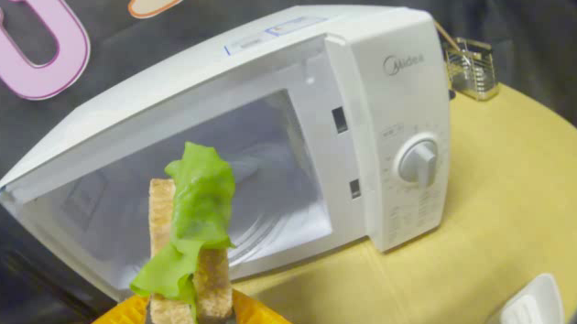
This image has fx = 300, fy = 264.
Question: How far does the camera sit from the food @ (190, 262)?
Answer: 0.106 meters

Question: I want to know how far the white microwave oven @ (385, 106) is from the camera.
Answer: 0.202 meters

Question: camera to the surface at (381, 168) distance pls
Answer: 0.233 meters

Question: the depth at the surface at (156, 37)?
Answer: 0.427 meters

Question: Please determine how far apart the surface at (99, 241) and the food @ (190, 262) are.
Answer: 0.271 meters

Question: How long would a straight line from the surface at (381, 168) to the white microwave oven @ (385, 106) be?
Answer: 0.058 meters

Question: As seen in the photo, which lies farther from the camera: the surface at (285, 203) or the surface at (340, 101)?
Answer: the surface at (285, 203)

